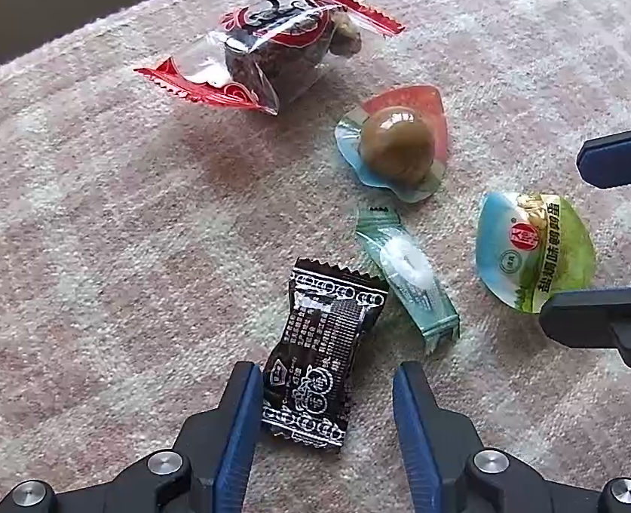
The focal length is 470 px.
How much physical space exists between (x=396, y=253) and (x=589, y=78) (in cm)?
15.2

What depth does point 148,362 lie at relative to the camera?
0.419 ft

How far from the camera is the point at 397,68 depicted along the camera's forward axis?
0.177 m

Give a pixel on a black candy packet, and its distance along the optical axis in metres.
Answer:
(319,358), 0.124 metres

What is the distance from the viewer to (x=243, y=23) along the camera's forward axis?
0.141m

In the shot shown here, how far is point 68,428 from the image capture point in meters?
0.118

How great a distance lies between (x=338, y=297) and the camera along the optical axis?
130 mm

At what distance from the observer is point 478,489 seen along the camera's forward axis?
7.1 cm

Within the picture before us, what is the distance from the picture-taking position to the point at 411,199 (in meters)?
0.152

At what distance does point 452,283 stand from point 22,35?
2.002 feet

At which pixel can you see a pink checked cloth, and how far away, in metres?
(59,222), 0.140 metres

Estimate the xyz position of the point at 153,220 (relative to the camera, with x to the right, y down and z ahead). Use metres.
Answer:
(-0.052, -0.012, 0.143)

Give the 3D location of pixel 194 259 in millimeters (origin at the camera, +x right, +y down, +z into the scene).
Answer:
(-38, 1, 140)

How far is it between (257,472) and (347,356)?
0.042m

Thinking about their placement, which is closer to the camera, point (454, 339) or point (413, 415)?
point (413, 415)

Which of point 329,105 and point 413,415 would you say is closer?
point 413,415

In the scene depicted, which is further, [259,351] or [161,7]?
[161,7]

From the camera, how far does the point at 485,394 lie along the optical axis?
13.2 centimetres
